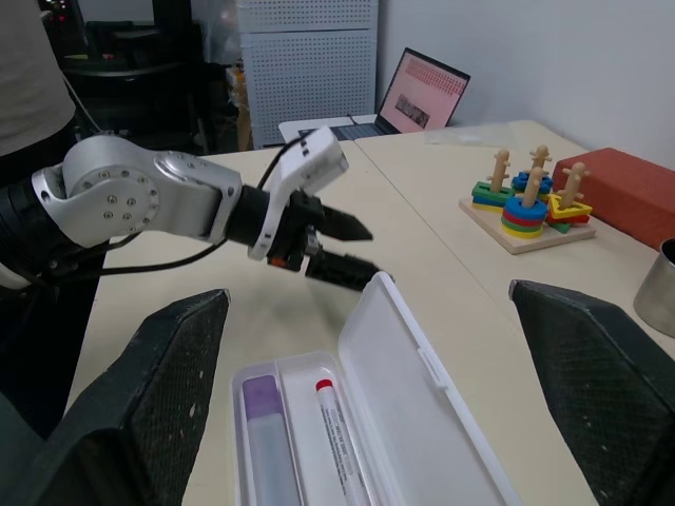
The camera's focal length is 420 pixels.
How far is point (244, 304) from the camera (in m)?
0.429
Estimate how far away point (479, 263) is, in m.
0.513
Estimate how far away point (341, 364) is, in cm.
37.0
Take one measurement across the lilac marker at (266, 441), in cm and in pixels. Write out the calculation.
Physical span ~ 2.9 cm
Edge pixels: (249, 444), (287, 439)
Span in pixels = sqrt((287 - 249)**2 + (444 - 439)**2) = 38 px
